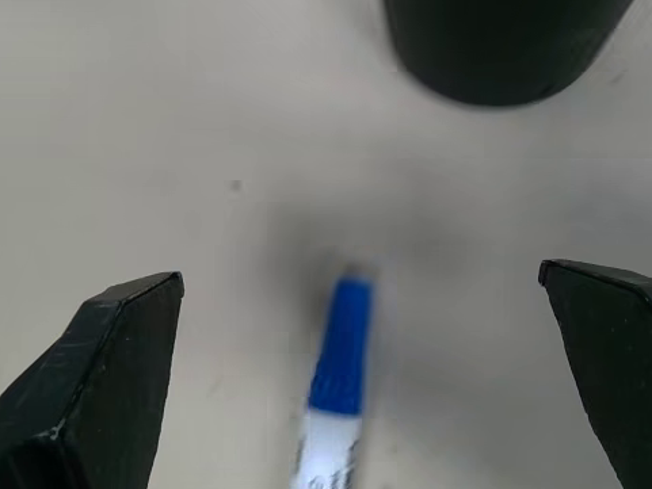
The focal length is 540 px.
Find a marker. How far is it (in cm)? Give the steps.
Pixel: (320, 488)
Edges: (308, 401), (360, 410)
Size in pixels = sqrt((360 - 308)^2 + (410 - 401)^2) = 53 px
Actual size: about 1.3 cm
Depth = focal length * actual size / size in pixels = 540 * 1.3 / 53 = 13.2 cm
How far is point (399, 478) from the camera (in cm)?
13.2
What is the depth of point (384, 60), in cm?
16.3
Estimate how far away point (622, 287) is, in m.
0.079
